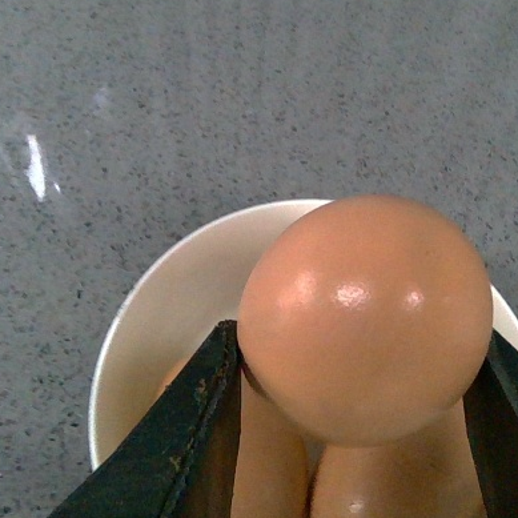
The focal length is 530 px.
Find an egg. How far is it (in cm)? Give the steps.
Pixel: (368, 310)
Edge pixels: (279, 408), (458, 229)
Apparent size = sqrt((458 - 279)**2 + (408 - 229)**2) = 253 px
Real size ~ 4.3 cm
Depth = focal length * real size / apparent size = 530 * 4.3 / 253 = 9.0 cm
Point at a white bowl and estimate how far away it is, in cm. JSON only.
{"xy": [189, 290], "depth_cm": 15.6}
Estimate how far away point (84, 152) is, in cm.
23.0
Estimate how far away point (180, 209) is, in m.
0.22
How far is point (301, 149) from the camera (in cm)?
24.4
